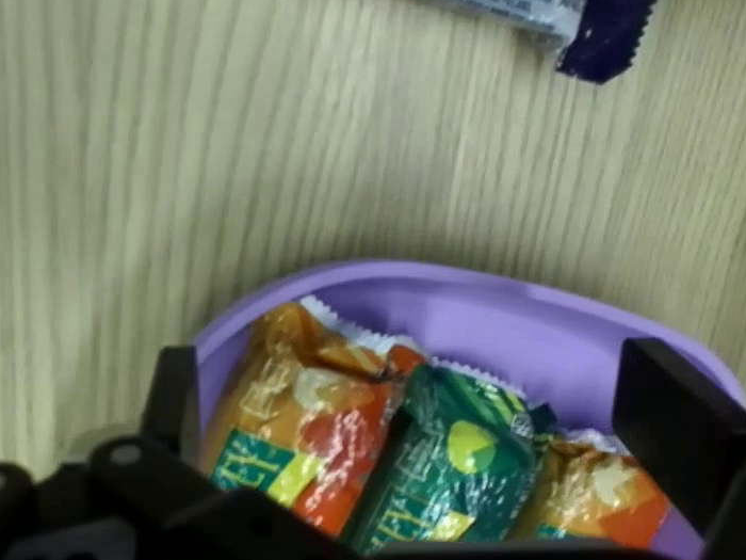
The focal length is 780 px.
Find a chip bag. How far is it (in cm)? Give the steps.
Pixel: (451, 488)
Edges: (388, 449), (523, 504)
Apparent span = √((523 - 388)² + (504 - 449)²) = 146 px
Physical span ≈ 3.9 cm
Depth = focal length · physical span / apparent span = 780 · 3.9 / 146 = 20.8 cm
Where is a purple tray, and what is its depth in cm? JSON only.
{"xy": [532, 333], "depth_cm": 22.3}
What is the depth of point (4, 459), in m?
0.208
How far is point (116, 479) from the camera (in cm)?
11.0
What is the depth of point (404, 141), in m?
0.201
